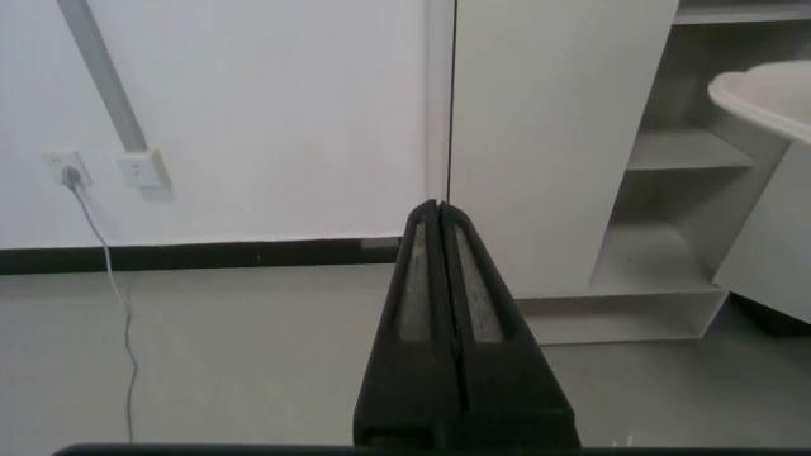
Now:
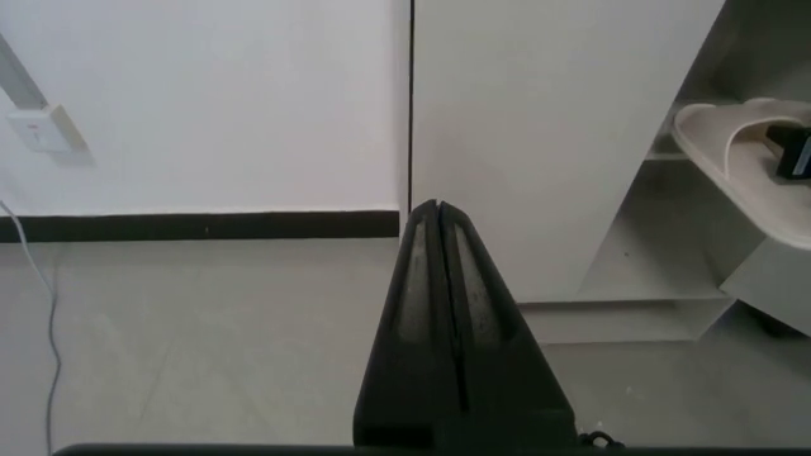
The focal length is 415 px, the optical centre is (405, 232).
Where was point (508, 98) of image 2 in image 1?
[526, 116]
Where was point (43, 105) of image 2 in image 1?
[145, 149]
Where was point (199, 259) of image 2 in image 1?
[254, 281]
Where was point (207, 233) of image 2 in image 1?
[262, 259]
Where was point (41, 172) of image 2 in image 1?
[130, 207]
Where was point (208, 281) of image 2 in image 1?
[263, 299]
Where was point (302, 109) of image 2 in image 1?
[352, 148]
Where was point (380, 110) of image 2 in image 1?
[415, 148]
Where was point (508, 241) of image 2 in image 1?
[530, 236]
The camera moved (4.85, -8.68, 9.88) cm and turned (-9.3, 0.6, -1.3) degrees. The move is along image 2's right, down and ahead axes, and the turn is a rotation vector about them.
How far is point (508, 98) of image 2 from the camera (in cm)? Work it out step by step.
Same point in image 1: (526, 116)
Lens distortion: small
With the camera's turn undone = (526, 116) rotated by (9.3, -0.6, 1.3) degrees = (532, 43)
Disparity in y = 43 - 98 = -55 px
Pixels from centre = 43 - 232 = -189 px
Depth = (focal length * move down - pixels from centre * move ahead) / disparity = (415 * (-8.68) - (-189) * 9.88) / (-55) = (-3602.2 - (-1867.32)) / (-55) = -1734.88 / (-55) = 31.5 cm
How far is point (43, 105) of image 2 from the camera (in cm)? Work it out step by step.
Same point in image 1: (145, 149)
Lens distortion: small
With the camera's turn undone = (145, 149) rotated by (9.3, -0.6, 1.3) degrees = (129, 69)
Disparity in x = 129 - 43 = 86 px
Pixels from centre = 129 - 405 = -276 px
Depth = (focal length * move right - pixels from centre * move ahead) / disparity = (415 * 4.85 - (-276) * 9.88) / 86 = (2012.75 - (-2726.88)) / 86 = 4739.63 / 86 = 55.1 cm
